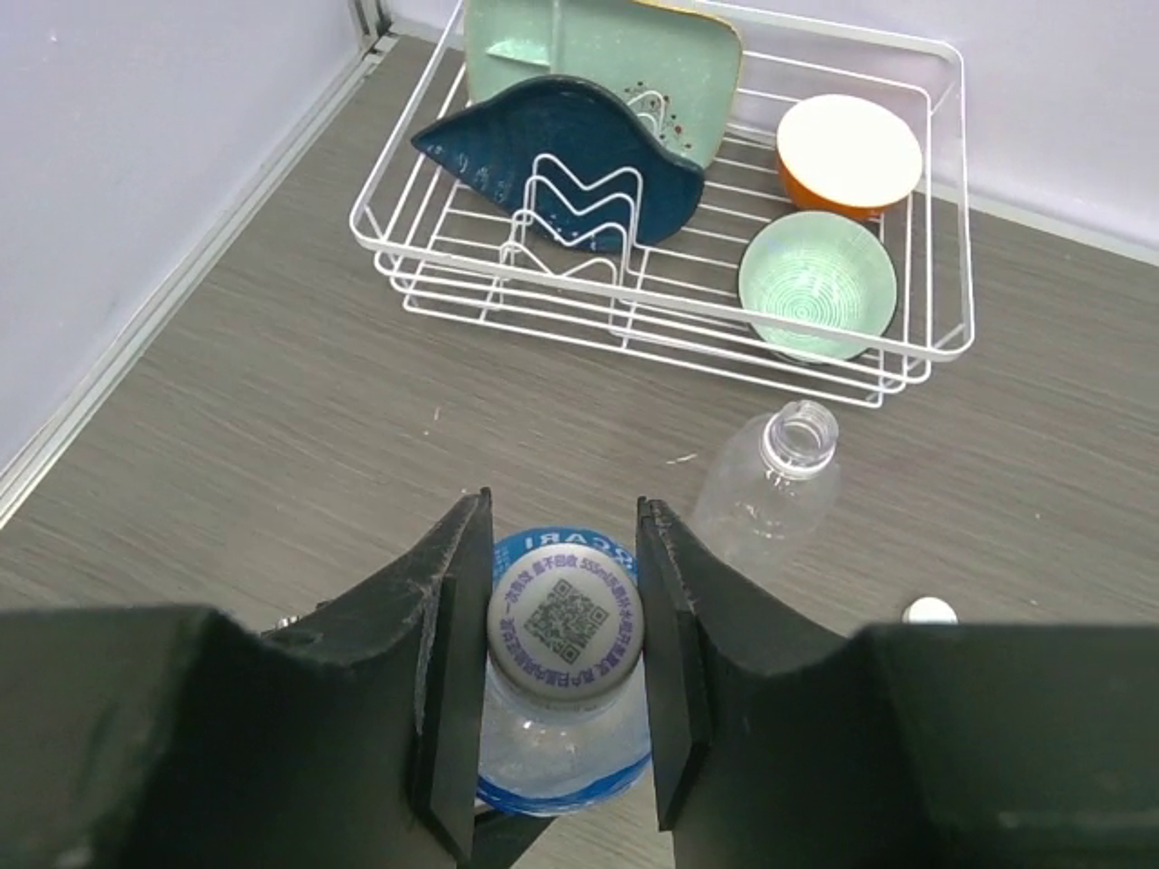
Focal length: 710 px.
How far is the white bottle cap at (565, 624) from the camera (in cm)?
13.1
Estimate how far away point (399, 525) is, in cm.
50.0
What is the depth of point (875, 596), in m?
0.477
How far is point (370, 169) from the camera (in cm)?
63.9
